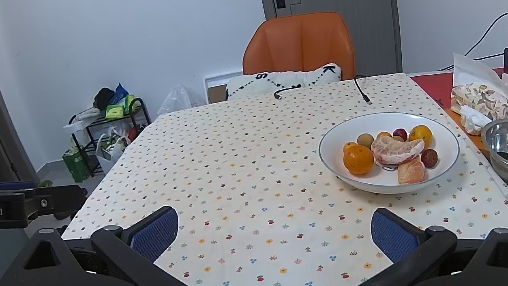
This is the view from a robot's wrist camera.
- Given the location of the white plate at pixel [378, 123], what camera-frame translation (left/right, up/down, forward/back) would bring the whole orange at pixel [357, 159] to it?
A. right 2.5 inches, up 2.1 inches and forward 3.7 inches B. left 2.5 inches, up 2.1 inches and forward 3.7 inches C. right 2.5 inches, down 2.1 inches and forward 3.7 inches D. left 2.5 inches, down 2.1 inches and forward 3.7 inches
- A. right 2.5 inches, up 2.1 inches and forward 3.7 inches
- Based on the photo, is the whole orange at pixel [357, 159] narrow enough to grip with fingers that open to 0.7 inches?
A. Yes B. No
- B. No
